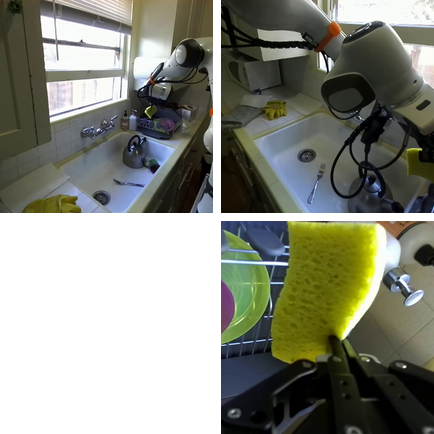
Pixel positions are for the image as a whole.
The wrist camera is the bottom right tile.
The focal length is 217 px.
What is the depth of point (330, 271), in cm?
14.1
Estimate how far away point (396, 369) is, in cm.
11.7
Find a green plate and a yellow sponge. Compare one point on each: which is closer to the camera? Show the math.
Green plate: pixel (252, 295), depth ~ 36.7 cm
Yellow sponge: pixel (326, 286), depth ~ 14.6 cm
Comparison: 14.6 < 36.7
Answer: yellow sponge
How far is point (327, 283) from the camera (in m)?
0.14
